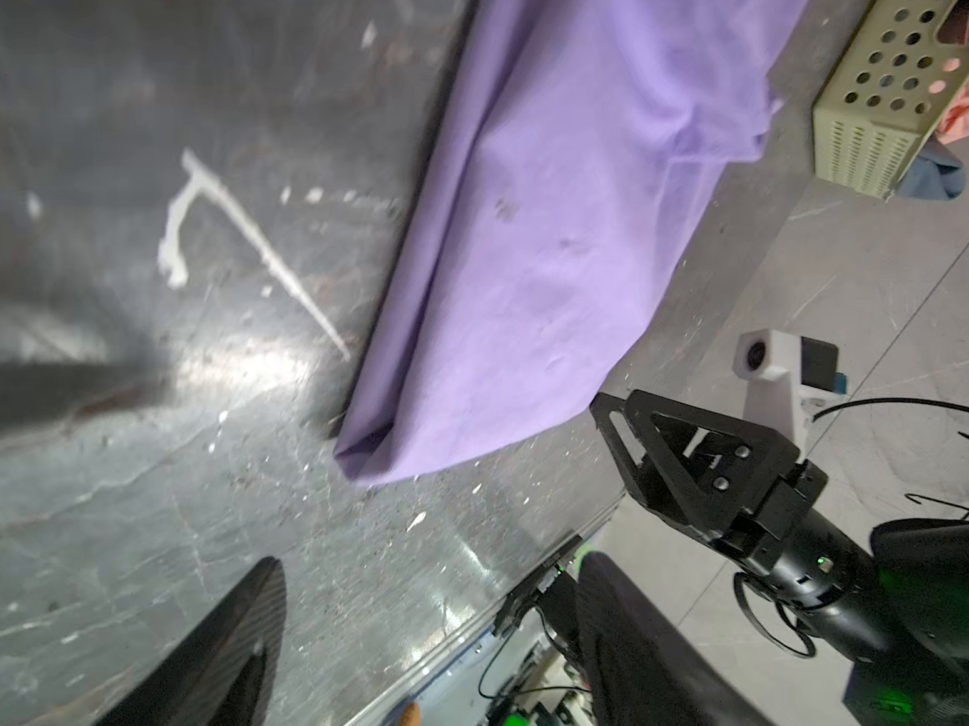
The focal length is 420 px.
Give the depth of the cloth @ (610, 97) relative to the camera. Use cm. Answer in JSON.
Answer: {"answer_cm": 12.3}
Which way, up or down in its own camera frame, should the end effector shift to point directly at the cloth @ (610, 97)? Answer in JSON.
Answer: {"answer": "up"}
quick check: the cloth @ (610, 97) left or right of the tool tip
Answer in JSON.
Answer: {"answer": "right"}
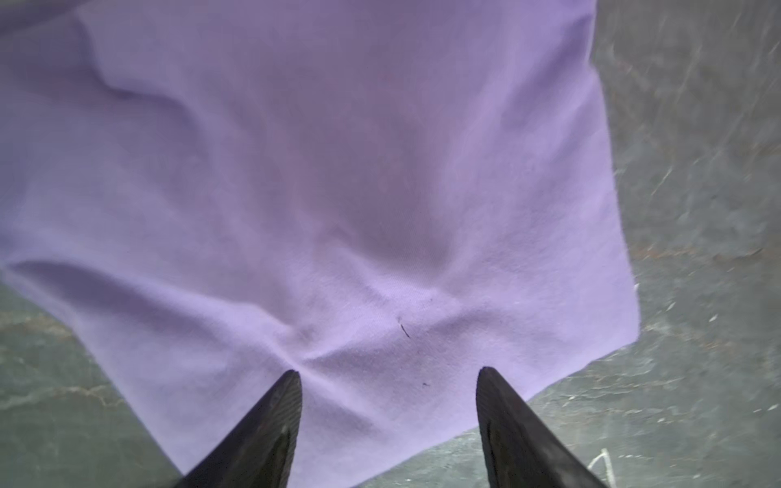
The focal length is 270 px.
Give the depth of the cloth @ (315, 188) relative to the camera. Use cm. Answer in JSON.
Answer: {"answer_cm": 11.2}
Which way, up or down in its own camera frame, should the end effector shift to point directly at the cloth? Answer in JSON.
Answer: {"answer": "up"}
quick check: the cloth left or right of the tool tip
Answer in JSON.
Answer: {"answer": "left"}
